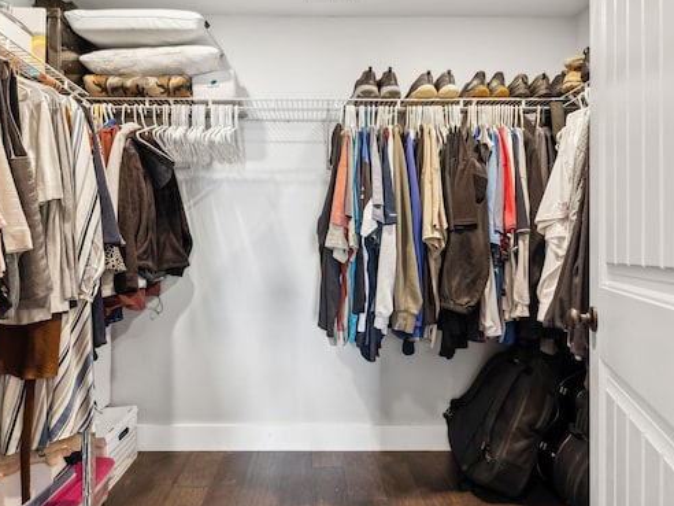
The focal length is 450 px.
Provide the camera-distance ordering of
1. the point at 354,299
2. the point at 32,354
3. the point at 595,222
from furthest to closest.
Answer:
the point at 354,299 → the point at 32,354 → the point at 595,222

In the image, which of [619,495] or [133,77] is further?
[133,77]

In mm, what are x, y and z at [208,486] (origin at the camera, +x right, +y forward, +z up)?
(-575, 1970, -1043)

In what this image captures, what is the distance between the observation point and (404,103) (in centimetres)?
213

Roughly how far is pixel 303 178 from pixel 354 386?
1124 mm

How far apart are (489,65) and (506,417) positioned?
5.80 feet

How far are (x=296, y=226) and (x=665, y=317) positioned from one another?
1.81m

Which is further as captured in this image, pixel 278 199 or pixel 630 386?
pixel 278 199

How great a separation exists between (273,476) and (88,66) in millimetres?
2062

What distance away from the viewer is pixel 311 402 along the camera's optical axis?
2378mm

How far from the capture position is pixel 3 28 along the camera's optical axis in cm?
144

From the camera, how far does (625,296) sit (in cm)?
88

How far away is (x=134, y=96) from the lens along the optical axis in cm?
202

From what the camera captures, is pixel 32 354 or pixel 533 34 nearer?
pixel 32 354

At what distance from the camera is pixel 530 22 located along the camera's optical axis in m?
2.45

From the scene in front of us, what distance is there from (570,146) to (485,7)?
106cm

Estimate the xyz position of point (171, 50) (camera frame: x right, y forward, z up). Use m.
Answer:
(-0.74, 2.00, 0.91)

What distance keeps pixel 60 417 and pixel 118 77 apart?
148 cm

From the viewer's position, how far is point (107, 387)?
2.25m

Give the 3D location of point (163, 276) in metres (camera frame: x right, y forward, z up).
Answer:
(-0.81, 2.05, -0.11)

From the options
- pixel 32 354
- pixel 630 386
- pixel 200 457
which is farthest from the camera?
pixel 200 457

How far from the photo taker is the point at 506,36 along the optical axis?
2443mm

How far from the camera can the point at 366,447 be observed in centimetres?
235
